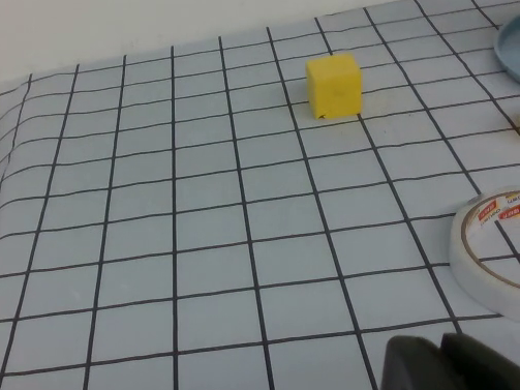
Query: How wide should I open the fingers to get around the small yellow cube in millimeters?
Result: 39 mm
Query: Work out which of the small yellow cube and the tape roll is closer to the camera.
Result: The tape roll
